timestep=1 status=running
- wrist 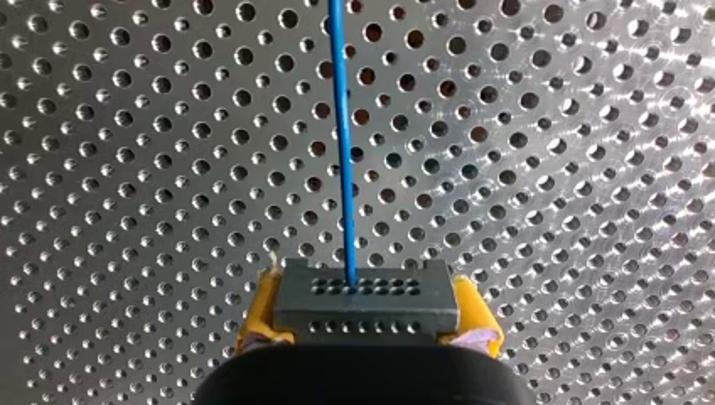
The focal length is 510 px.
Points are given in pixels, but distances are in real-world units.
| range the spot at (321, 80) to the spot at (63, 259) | 186mm. |
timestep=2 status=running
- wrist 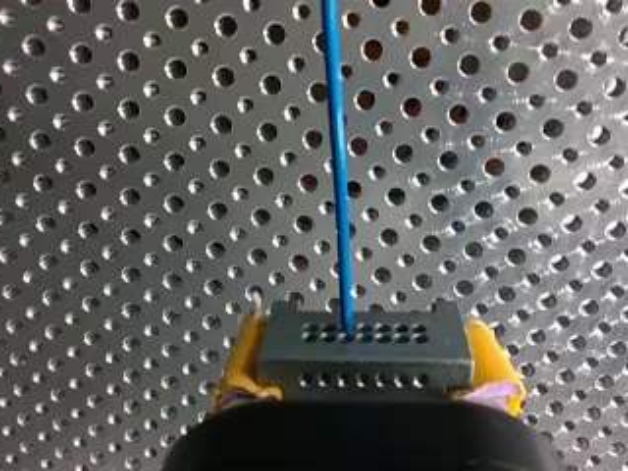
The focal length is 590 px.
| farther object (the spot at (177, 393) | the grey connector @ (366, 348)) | The spot at (177, 393). |
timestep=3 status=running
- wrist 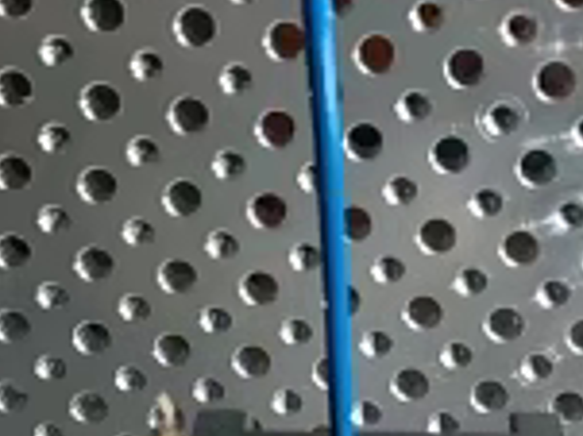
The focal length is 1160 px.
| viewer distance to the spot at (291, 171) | 271mm. |
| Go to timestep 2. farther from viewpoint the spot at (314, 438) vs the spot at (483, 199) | The spot at (483, 199). |
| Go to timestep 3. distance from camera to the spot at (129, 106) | 269mm. |
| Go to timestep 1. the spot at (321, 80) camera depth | 250mm. |
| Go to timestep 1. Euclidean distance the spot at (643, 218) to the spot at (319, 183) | 174mm. |
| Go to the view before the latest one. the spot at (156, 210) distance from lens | 282mm. |
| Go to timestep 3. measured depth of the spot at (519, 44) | 255mm. |
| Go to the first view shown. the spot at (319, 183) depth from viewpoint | 277mm. |
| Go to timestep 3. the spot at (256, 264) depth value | 279mm. |
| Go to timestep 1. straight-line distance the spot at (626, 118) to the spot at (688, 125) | 33mm. |
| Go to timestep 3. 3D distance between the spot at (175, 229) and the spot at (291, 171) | 32mm. |
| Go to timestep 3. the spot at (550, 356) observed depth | 280mm. |
